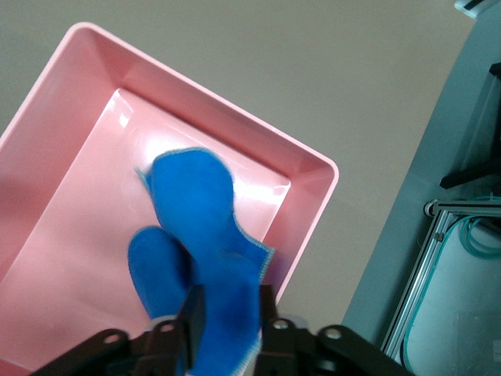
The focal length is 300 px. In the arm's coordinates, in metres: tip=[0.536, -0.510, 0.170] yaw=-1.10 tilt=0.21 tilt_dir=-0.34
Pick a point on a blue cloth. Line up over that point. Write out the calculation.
Blue cloth: at (200, 246)
Going straight down, the gripper lands at: (229, 290)
Offset right in the picture: about -0.017 m
Offset up in the picture: about 0.018 m
Picture right, in the arm's axes = (cos(yaw), sin(yaw)) = (cos(-1.10), sin(-1.10)) = (0.454, -0.891)
Picture up, in the arm's axes = (-sin(yaw), cos(yaw)) = (0.891, 0.454)
Move = offset right * picture right + offset up * picture up = -0.017 * (0.454, -0.891) + 0.018 * (0.891, 0.454) = (0.008, 0.023) m
Target = tip + move = (0.536, -0.510) + (0.008, 0.023) = (0.544, -0.487) m
Distance to move = sqrt(0.008^2 + 0.023^2) = 0.024 m
Lined up before moving (within 0.02 m)? 0.024 >= 0.02, so no
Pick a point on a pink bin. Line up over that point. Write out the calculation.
Pink bin: at (105, 107)
Going straight down, the gripper lands at: (229, 290)
Offset right in the picture: about -0.116 m
Offset up in the picture: about 0.153 m
Picture right, in the arm's axes = (cos(yaw), sin(yaw)) = (cos(-1.10), sin(-1.10)) = (0.454, -0.891)
Picture up, in the arm's axes = (-sin(yaw), cos(yaw)) = (0.891, 0.454)
Move = offset right * picture right + offset up * picture up = -0.116 * (0.454, -0.891) + 0.153 * (0.891, 0.454) = (0.084, 0.173) m
Target = tip + move = (0.536, -0.510) + (0.084, 0.173) = (0.620, -0.337) m
Distance to move = sqrt(0.084^2 + 0.173^2) = 0.192 m
Lined up before moving (within 0.02 m)? 0.192 >= 0.02, so no
